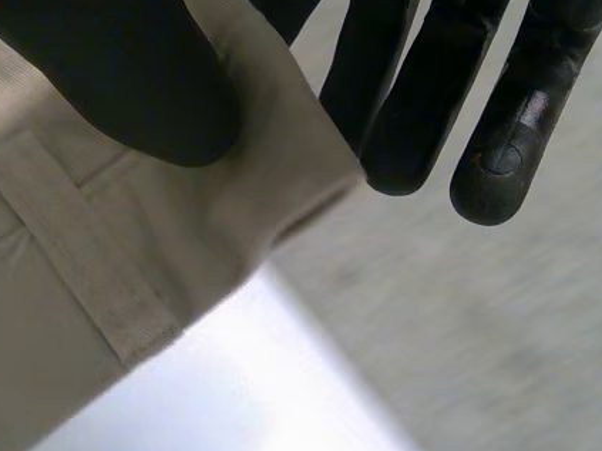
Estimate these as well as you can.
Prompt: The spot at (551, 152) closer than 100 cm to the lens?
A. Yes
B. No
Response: A

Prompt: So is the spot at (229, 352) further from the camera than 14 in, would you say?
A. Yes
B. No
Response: A

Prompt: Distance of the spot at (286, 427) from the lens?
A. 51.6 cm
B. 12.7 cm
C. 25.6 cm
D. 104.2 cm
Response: A

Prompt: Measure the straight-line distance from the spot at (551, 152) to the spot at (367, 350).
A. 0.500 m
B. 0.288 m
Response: B

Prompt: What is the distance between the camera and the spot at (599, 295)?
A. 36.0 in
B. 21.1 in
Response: B

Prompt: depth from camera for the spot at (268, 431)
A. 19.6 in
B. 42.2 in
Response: A

